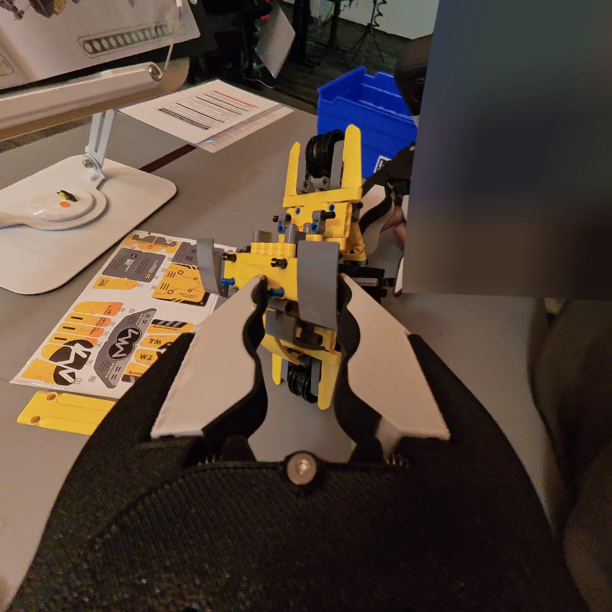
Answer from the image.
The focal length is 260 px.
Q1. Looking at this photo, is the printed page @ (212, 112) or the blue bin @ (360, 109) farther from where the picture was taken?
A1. The printed page.

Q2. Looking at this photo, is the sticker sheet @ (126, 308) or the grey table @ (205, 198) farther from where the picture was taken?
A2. The grey table.

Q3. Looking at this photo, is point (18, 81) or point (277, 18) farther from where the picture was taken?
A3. Point (277, 18).

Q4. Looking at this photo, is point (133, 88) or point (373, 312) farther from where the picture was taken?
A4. Point (133, 88).

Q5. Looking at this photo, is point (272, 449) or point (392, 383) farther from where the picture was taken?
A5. Point (272, 449).

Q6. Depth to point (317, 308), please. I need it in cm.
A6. 12.8 cm.

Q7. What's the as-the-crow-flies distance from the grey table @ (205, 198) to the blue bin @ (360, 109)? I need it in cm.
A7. 26.3 cm.

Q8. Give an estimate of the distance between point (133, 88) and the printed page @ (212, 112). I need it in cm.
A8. 36.1 cm.

